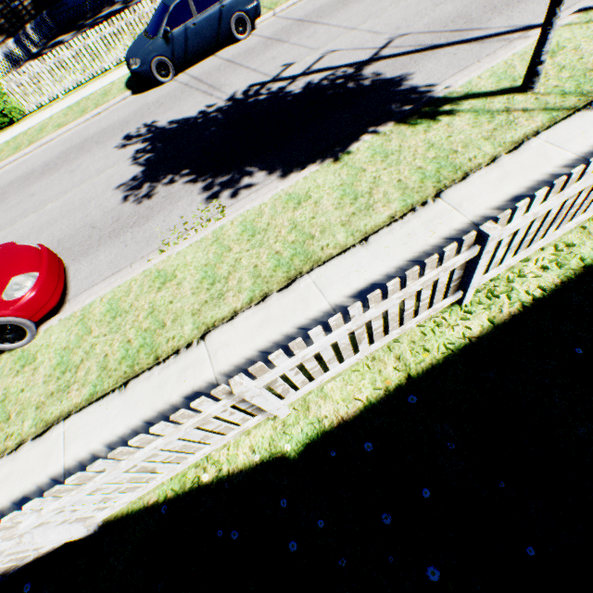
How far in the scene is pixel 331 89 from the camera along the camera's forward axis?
6.99m

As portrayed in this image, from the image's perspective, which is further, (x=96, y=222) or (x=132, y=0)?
(x=132, y=0)

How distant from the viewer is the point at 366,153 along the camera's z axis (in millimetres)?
5320

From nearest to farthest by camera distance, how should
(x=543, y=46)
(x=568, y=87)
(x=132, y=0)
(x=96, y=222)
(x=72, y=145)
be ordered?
(x=543, y=46)
(x=568, y=87)
(x=96, y=222)
(x=72, y=145)
(x=132, y=0)

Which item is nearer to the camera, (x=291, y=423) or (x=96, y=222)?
(x=291, y=423)

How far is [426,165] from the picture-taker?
477cm

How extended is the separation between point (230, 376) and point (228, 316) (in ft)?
2.95

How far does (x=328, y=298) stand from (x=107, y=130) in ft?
32.8

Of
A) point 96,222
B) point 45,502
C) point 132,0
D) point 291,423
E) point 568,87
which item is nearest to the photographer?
point 45,502

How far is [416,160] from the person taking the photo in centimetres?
488

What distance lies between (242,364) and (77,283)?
4.29 metres

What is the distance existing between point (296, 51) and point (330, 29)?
1.28m

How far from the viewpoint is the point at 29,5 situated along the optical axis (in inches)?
787

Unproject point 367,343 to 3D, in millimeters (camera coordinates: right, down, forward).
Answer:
(776, 512, 3244)

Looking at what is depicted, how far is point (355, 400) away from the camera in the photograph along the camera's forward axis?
3359mm

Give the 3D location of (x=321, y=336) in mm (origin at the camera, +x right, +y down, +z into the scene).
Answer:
(216, 355, 2613)

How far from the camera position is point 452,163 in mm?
4637

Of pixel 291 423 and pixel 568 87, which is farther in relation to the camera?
pixel 568 87

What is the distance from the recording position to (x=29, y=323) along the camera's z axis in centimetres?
497

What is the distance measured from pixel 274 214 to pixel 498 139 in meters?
3.71

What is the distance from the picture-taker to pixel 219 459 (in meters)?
3.44

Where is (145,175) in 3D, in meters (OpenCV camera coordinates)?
(-3.73, -2.98, 7.30)

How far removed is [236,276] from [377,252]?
216cm
